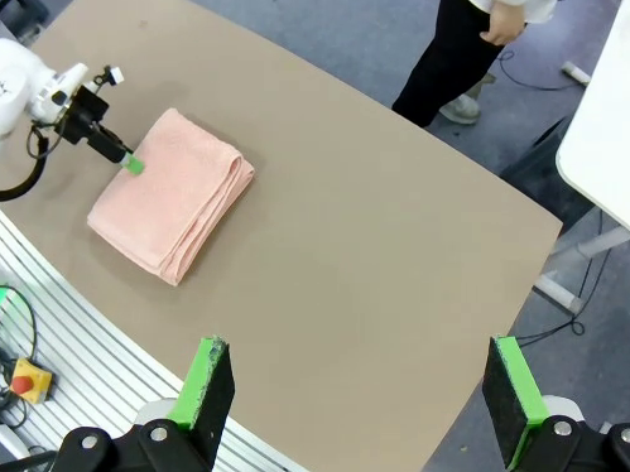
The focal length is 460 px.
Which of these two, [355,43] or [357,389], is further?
[355,43]

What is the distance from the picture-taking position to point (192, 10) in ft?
2.895

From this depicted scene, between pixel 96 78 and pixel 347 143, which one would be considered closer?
pixel 96 78

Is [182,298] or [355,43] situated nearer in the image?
[182,298]

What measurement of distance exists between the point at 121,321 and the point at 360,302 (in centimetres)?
40.9

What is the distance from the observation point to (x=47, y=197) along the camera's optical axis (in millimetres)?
794

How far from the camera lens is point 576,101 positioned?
1815mm

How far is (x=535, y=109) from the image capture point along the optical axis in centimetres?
181.0

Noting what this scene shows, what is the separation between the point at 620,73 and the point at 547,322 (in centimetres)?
104.5

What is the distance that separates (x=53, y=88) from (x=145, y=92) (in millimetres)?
253

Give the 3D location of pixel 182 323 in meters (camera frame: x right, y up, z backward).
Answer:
(-0.221, -0.145, -0.730)

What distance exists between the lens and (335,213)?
765mm

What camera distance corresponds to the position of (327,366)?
708 mm

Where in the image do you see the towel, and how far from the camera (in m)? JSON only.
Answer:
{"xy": [173, 192], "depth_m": 0.725}

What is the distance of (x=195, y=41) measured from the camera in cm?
86.0

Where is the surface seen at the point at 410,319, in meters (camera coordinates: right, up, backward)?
(0.154, -0.136, -0.720)

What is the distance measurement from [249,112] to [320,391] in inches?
19.84

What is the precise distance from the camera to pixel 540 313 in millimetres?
1584
